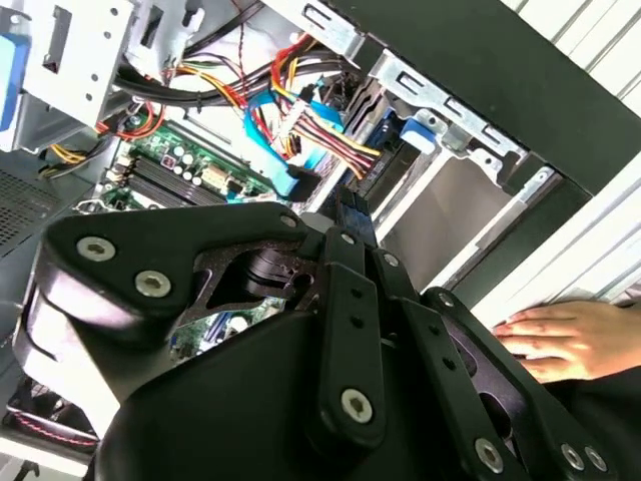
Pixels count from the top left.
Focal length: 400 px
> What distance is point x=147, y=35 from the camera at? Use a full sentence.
Point x=147, y=35 lies at roughly 0.261 metres from the camera.
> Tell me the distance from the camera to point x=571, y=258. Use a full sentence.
Seen from the camera, point x=571, y=258 lies at a depth of 0.408 metres.
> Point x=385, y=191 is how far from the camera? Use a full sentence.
Judging by eye, point x=385, y=191 is 0.212 metres from the camera.
